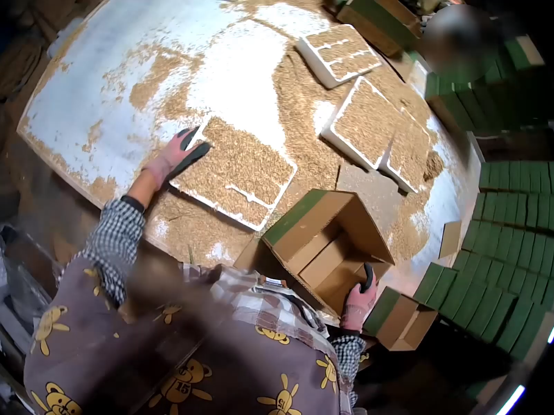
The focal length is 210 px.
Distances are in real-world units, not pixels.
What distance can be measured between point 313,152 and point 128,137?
1.650 ft

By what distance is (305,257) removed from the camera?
1.889ft

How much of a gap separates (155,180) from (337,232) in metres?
0.479

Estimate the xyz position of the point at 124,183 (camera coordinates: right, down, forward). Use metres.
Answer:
(-0.404, -0.065, 0.456)

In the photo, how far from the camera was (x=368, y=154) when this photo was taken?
0.542 m

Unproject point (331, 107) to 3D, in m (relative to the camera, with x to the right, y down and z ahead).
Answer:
(0.171, -0.300, 0.578)

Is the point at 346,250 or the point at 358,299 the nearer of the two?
the point at 358,299

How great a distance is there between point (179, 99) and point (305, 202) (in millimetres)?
426

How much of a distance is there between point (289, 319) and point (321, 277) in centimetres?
37.8

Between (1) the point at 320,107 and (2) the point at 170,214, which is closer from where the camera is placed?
(2) the point at 170,214

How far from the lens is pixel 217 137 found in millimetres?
420

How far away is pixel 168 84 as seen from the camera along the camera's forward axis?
0.453 meters

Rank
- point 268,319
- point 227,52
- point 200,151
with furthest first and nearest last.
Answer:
point 227,52 → point 200,151 → point 268,319

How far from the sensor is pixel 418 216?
28.05 inches

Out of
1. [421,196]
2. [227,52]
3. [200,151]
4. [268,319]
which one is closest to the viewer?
[268,319]

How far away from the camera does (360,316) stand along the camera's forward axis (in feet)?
1.311

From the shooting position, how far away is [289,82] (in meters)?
0.520

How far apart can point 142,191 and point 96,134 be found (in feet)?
1.096

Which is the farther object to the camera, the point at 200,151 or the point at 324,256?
the point at 324,256

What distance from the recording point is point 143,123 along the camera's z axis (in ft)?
1.471

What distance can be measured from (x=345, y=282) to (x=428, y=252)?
529 millimetres

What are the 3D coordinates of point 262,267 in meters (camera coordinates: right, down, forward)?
(-0.036, 0.160, 0.548)

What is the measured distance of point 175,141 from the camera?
0.405m
